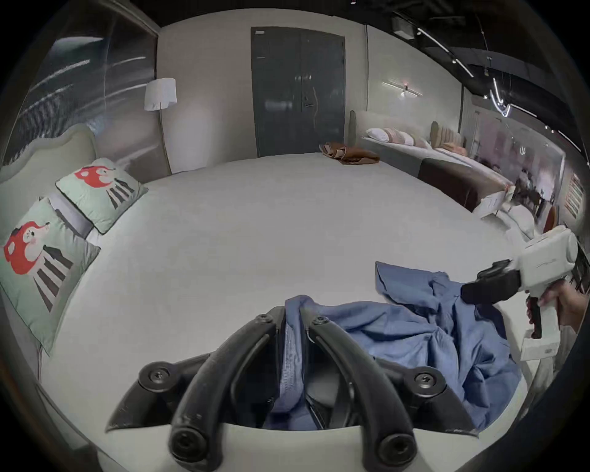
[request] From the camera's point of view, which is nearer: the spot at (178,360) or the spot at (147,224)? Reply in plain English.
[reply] The spot at (178,360), I think.
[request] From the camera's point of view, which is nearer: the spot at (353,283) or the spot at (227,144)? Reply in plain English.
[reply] The spot at (353,283), I think.
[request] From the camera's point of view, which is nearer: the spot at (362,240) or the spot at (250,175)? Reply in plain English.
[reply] The spot at (362,240), I think.
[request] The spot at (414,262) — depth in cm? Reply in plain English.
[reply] The camera is 29.9 centimeters from the spot at (414,262).
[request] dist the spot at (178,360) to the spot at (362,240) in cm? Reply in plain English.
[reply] It comes to 39.6 centimeters.
